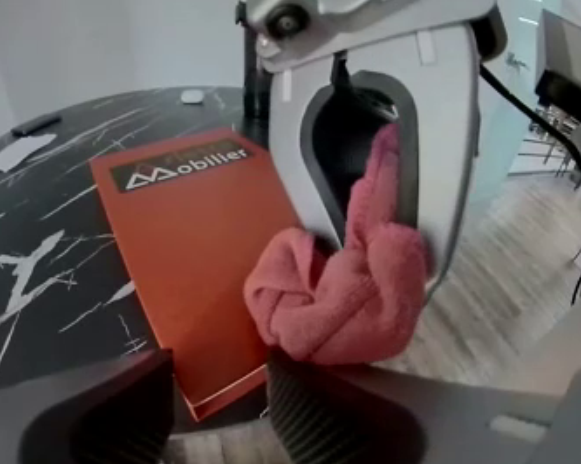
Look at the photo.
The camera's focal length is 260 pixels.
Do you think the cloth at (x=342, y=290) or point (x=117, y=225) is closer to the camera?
the cloth at (x=342, y=290)
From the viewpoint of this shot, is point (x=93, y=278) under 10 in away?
yes
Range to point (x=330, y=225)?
5.2 in
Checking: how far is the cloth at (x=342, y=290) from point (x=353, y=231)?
1.3 in
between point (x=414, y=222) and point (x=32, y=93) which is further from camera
point (x=32, y=93)
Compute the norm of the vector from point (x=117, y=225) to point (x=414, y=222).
6.8 in
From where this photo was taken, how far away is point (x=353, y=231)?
4.8 in
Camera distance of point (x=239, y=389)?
4.4 in
